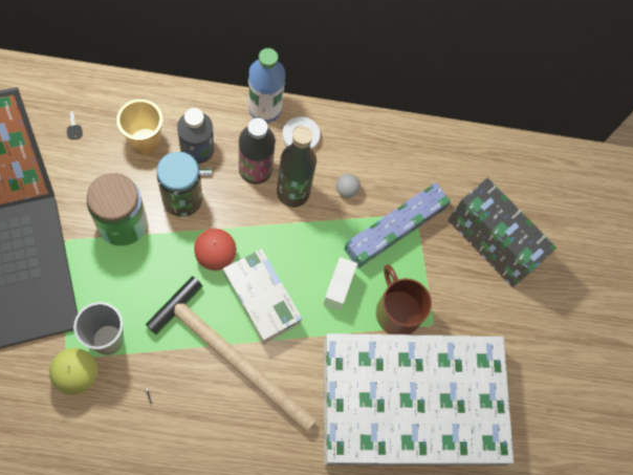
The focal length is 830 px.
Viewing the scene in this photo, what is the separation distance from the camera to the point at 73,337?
1.365 m

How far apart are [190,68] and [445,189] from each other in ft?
2.765

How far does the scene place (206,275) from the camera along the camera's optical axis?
4.653ft

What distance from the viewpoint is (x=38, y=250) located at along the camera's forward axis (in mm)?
1394

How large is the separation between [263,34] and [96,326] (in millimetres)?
830

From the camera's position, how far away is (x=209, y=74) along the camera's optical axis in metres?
2.076

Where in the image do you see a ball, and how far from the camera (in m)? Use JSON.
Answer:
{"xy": [348, 186], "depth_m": 1.450}

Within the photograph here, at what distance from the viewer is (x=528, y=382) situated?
1.407 m

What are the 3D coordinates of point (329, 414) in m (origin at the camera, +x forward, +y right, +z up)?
(1.303, 0.020, -0.275)

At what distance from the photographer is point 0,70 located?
4.949 feet

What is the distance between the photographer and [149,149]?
1457mm

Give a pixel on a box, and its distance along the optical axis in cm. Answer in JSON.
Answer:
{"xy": [415, 401], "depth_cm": 132.2}

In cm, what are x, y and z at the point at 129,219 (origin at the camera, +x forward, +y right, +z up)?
(132.2, -29.6, 2.8)

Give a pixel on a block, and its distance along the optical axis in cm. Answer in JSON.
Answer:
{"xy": [340, 283], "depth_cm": 138.3}

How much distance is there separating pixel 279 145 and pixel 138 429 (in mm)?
547

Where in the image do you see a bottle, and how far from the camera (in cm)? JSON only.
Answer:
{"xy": [266, 87], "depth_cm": 140.0}

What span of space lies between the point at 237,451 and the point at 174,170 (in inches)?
18.01

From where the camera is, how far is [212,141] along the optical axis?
56.64 inches
